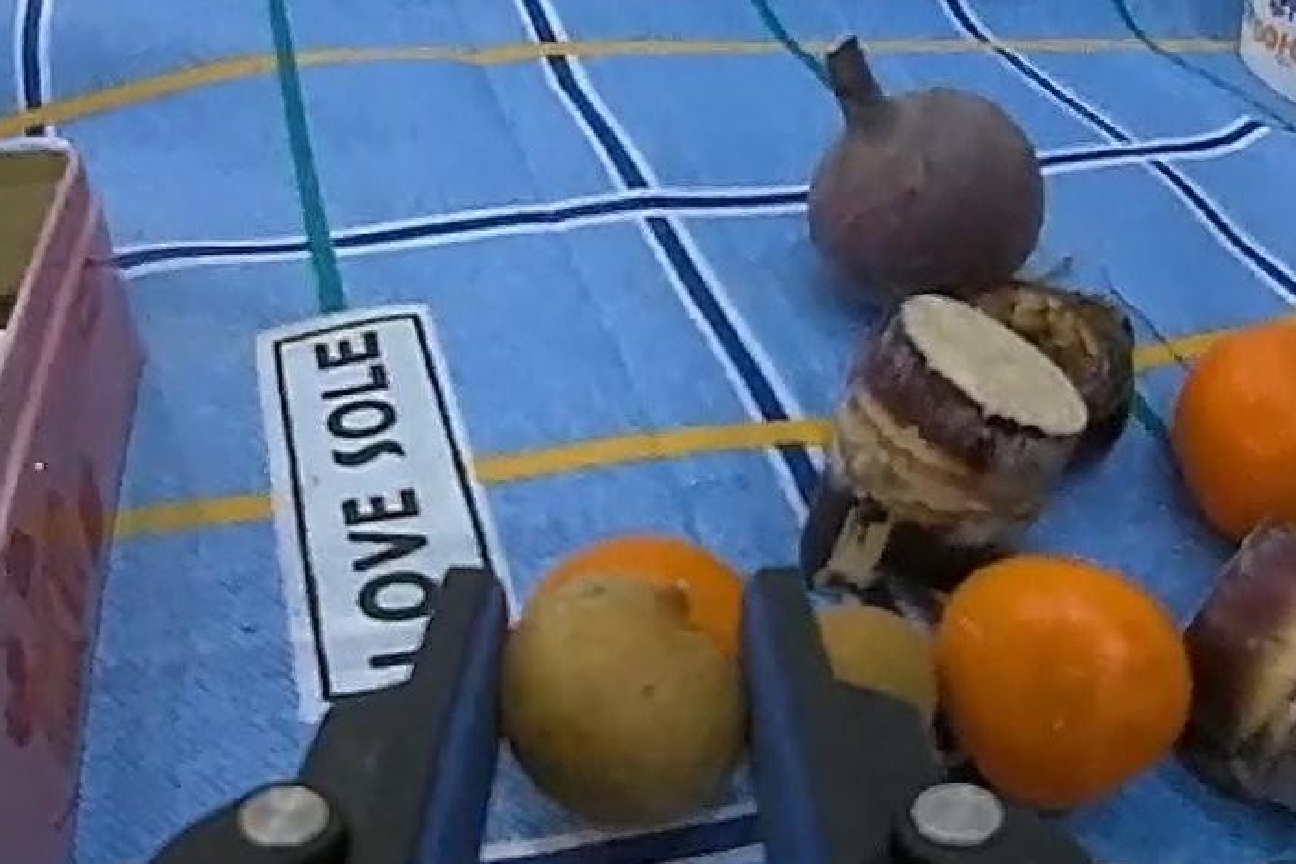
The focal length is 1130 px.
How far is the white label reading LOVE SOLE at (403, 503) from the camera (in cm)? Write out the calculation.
Actual span ≈ 3.7 cm
Opposite edges: (275, 522), (478, 493)
Span in pixels = √((478 − 275)² + (522 − 493)²) = 205 px
Distance from the camera = focal length × actual span / span in pixels = 1130 × 3.7 / 205 = 20.4 cm
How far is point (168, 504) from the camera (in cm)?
19.4
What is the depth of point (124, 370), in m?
0.21
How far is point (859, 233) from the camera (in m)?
0.23
